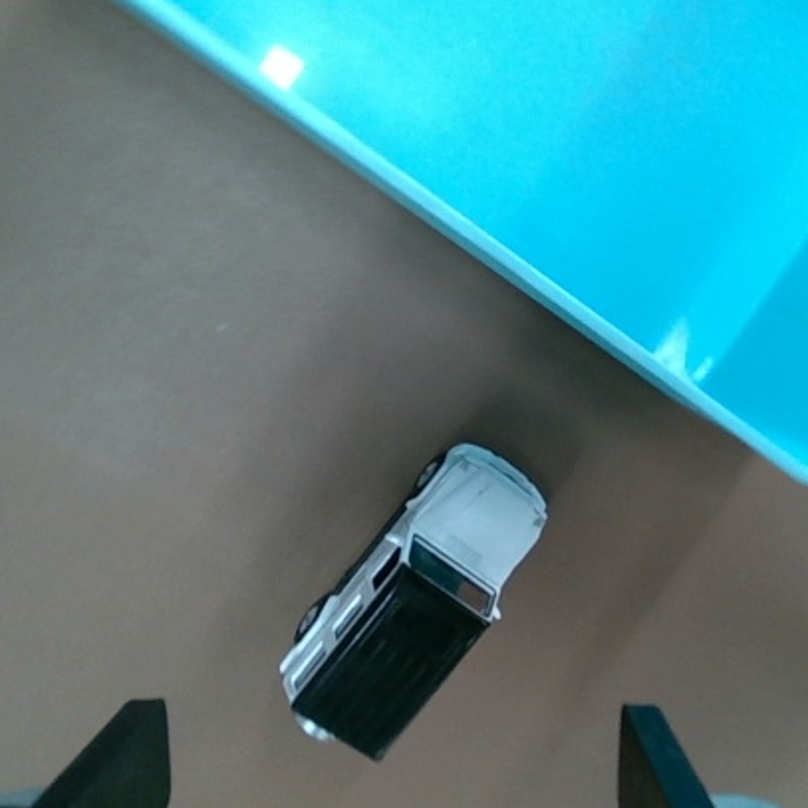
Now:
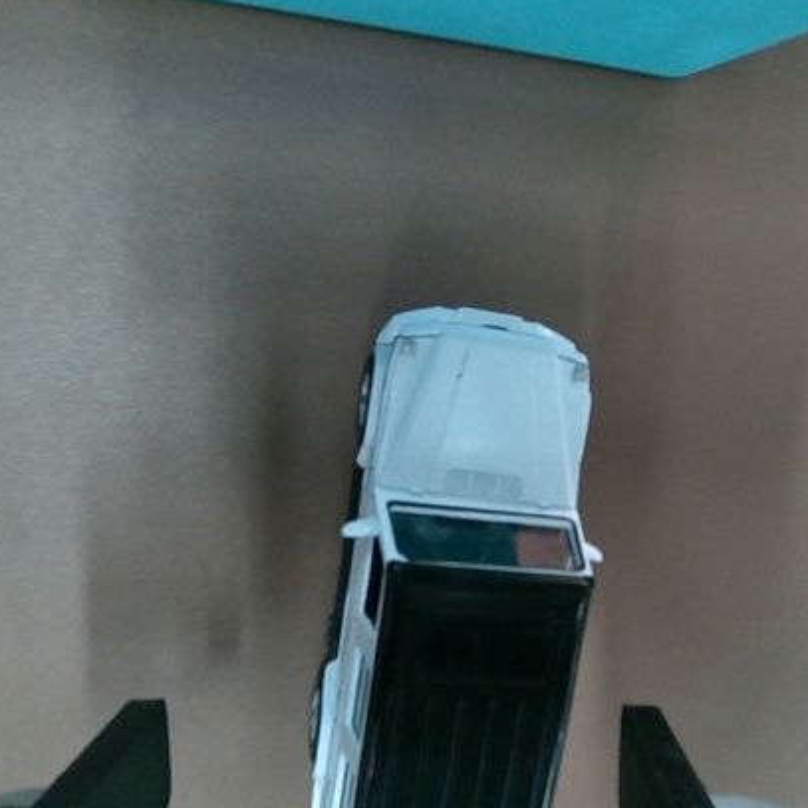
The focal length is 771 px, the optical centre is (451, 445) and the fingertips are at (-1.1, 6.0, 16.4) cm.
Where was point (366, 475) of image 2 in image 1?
[408, 513]
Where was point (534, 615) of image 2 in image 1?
[454, 626]
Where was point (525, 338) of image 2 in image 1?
[522, 490]
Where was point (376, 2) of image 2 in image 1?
[531, 284]
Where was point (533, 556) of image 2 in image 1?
[467, 597]
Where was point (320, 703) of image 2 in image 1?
[318, 613]
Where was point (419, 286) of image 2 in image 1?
[486, 432]
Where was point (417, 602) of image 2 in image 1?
[404, 589]
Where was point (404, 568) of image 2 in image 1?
[406, 569]
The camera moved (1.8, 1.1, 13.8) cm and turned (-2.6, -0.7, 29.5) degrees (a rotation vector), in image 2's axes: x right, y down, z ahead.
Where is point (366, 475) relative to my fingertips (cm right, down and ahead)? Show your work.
Match in image 1: (408, 513)
Lens distortion: small
With the camera's turn undone = (408, 513) rotated by (2.6, 0.7, -29.5) degrees = (447, 489)
Parallax in x = 447 - 366 = 81 px
Pixels from centre = 447 - 451 = -4 px
Depth = (focal length * move right - pixels from centre * move ahead) / parallax = (771 * 1.8 - (-4) * 13.8) / 81 = (1387.8 - (-55.2)) / 81 = 1443 / 81 = 17.8 cm
Right of the camera = (x - centre x) * depth / focal length = (366 - 451) * 17.8 / 771 = -2.0 cm
Down from the camera = (y - centre y) * depth / focal length = (475 - 445) * 17.8 / 771 = 0.7 cm
Offset = (right, down, depth) - fingertips = (-2.0, 0.7, 17.8) - (-1.1, 6.0, 16.4) = (-0.9, -5.3, 1.4) cm
Would closing now pinch that exact spot? no
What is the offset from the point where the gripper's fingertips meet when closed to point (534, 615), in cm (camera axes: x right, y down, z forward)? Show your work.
Match in image 1: (454, 626)
Lens distortion: small
With the camera's turn undone = (454, 626) rotated by (2.6, 0.7, -29.5) degrees = (542, 564)
Parallax in y = 564 - 615 = -51 px
Pixels from centre = 564 - 445 = 119 px
Depth = (focal length * move down - pixels from centre * move ahead) / parallax = (771 * 1.1 - 119 * 13.8) / (-51) = (848.1 - 1642.2) / (-51) = -794.1 / (-51) = 15.6 cm
Right of the camera = (x - centre x) * depth / focal length = (534 - 451) * 15.6 / 771 = 1.7 cm
Down from the camera = (y - centre y) * depth / focal length = (615 - 445) * 15.6 / 771 = 3.4 cm
Offset = (right, down, depth) - fingertips = (1.7, 3.4, 15.6) - (-1.1, 6.0, 16.4) = (2.8, -2.6, -0.8) cm
Would closing now pinch that exact spot? no
